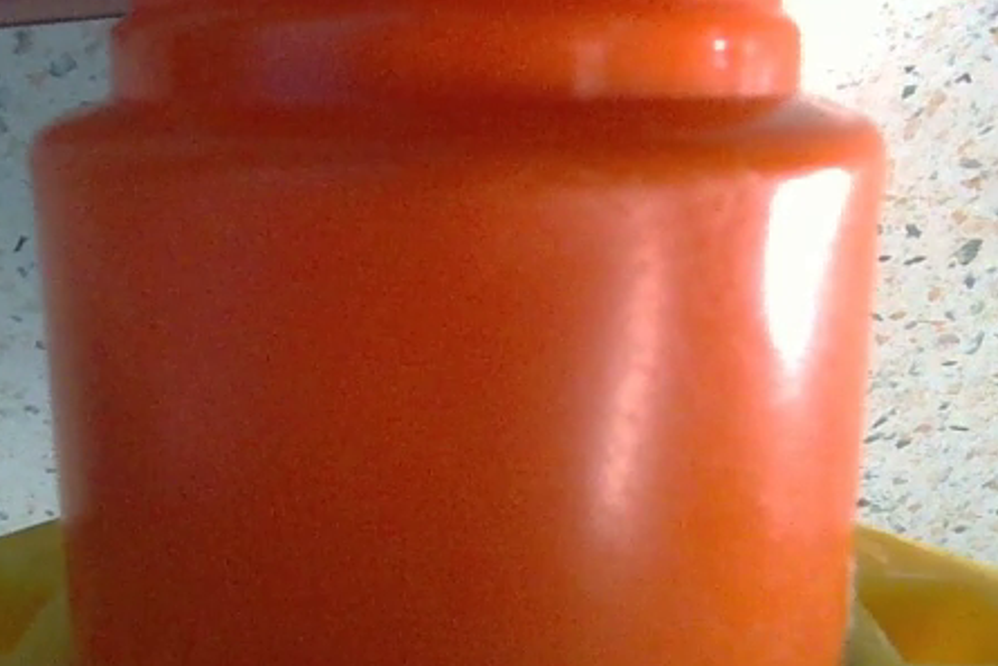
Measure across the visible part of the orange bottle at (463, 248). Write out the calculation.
True size ≈ 5.1 cm
Edge pixels: (43, 248), (873, 248)
Size in the image = 873 - 43 = 830 px
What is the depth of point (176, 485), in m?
0.05
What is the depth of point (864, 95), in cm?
11.2
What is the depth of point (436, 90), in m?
0.05
